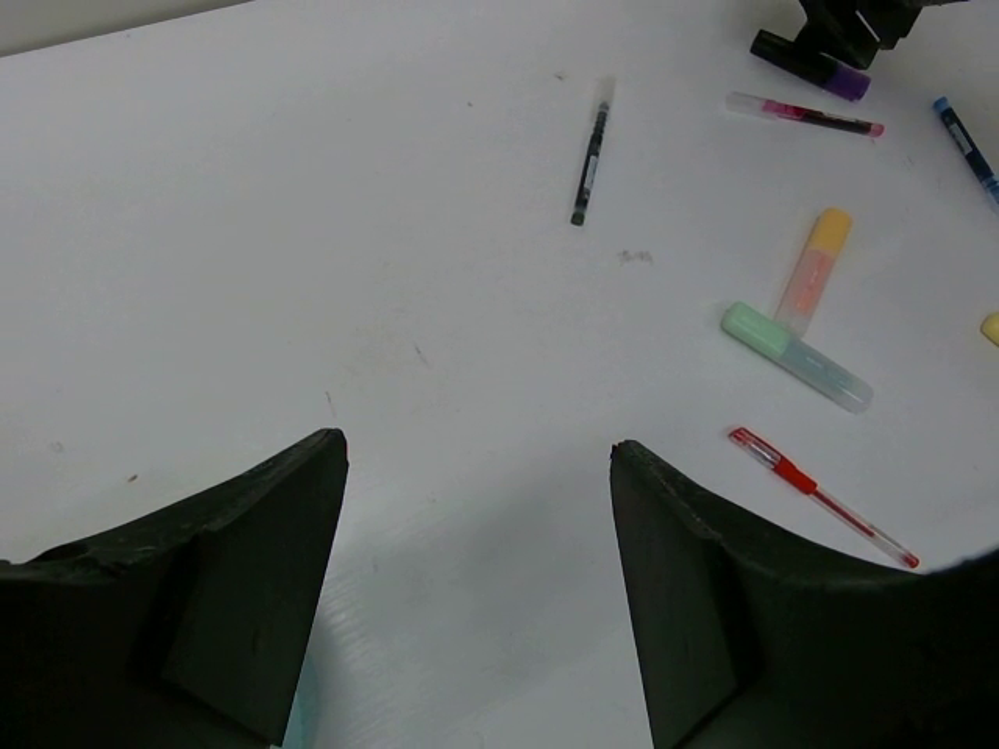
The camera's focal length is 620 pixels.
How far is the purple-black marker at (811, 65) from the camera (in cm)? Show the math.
Physical size ≈ 10.6 cm
Edge pixels: (756, 39), (866, 92)
Apparent size = √((866 − 756)² + (92 − 39)²) = 122 px
Distance = focal length × physical size / apparent size = 620 × 10.6 / 122 = 53.9 cm
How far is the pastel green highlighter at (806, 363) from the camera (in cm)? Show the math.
Physical size ≈ 12.0 cm
Edge pixels: (728, 312), (869, 404)
Apparent size = √((869 − 728)² + (404 − 312)²) = 168 px
Distance = focal length × physical size / apparent size = 620 × 12.0 / 168 = 44.3 cm
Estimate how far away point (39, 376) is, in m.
0.356
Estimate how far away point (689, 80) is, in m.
0.513
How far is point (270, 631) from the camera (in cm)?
10.4
